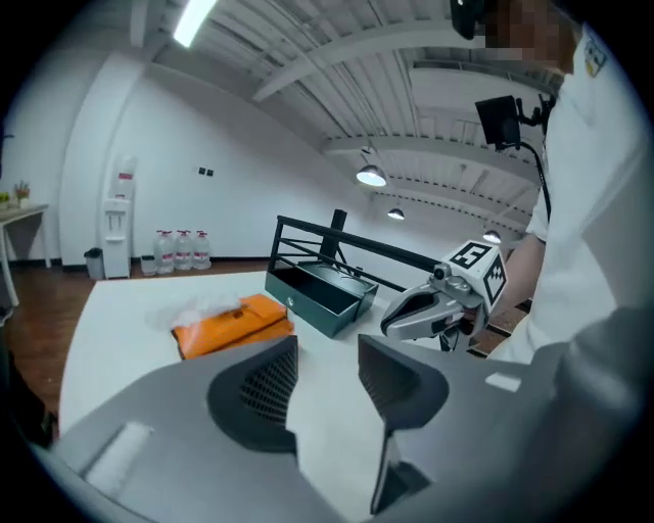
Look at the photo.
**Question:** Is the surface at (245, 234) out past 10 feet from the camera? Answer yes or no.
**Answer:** No.

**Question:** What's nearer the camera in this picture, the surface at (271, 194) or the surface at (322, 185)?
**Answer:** surface at (271, 194)

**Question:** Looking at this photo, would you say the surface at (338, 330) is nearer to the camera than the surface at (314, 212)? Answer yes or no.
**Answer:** Yes.

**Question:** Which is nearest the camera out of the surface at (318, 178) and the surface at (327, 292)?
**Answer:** surface at (327, 292)

